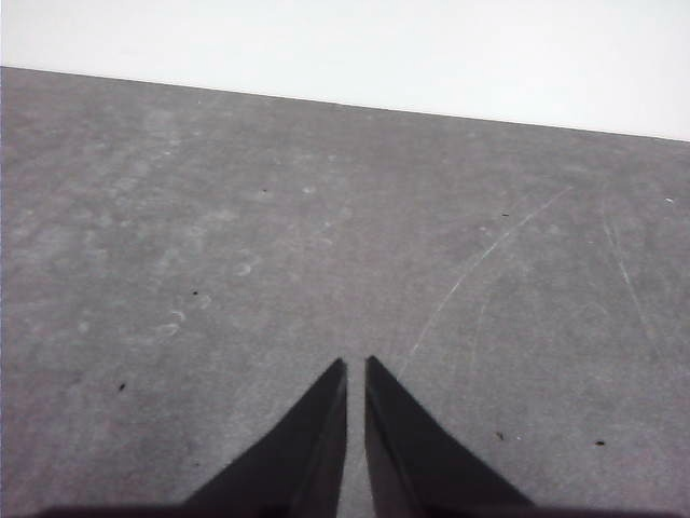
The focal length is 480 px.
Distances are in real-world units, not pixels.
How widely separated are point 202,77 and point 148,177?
0.295 m

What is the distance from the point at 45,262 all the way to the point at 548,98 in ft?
2.079

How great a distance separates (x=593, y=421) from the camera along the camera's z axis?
267 millimetres

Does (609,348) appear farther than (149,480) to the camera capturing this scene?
Yes

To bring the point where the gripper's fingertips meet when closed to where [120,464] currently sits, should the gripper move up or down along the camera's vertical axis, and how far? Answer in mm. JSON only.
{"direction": "down", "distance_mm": 63}

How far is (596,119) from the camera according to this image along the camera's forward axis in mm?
692

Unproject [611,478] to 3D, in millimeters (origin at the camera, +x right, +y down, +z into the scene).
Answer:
(126, 108, 239)

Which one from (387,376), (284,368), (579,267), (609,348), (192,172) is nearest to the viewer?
(387,376)

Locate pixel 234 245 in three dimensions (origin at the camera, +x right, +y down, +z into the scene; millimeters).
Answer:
(-91, -9, 372)

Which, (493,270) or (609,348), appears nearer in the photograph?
(609,348)

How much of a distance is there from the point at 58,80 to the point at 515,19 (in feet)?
1.990

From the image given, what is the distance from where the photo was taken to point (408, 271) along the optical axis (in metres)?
0.367

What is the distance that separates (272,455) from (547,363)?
10.30 inches

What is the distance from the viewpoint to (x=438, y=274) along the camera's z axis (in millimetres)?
368

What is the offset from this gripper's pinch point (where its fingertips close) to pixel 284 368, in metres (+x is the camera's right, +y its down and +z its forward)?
(-0.040, 0.033, 0.152)

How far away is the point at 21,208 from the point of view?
0.382 meters

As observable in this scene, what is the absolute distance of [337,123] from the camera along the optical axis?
2.062ft

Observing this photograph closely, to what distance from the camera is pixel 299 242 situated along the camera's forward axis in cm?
38.6

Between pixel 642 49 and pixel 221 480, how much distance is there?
75.4 centimetres

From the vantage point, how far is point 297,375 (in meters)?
0.272

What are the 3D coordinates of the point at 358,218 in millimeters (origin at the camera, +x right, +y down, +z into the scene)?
(4, -34, 428)

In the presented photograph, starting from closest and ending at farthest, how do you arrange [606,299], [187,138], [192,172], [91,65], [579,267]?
[606,299] < [579,267] < [192,172] < [187,138] < [91,65]

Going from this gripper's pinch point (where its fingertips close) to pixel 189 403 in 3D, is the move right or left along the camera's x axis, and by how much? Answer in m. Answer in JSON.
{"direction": "left", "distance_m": 0.085}

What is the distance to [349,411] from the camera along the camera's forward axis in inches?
10.05

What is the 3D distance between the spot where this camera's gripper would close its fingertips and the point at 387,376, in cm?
1.5

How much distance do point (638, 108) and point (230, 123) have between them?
1.826ft

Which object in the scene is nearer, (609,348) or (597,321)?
(609,348)
